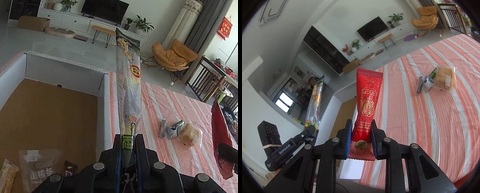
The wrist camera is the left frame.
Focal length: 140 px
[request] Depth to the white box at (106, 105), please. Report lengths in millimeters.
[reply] approximately 360 millimeters
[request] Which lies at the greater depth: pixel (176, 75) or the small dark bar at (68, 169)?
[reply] pixel (176, 75)
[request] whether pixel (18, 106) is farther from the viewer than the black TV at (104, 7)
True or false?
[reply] false
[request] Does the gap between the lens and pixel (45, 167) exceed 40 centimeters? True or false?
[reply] false
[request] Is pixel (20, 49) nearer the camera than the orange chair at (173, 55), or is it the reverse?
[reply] pixel (20, 49)
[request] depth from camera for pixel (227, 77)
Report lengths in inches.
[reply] approximately 70.2 inches
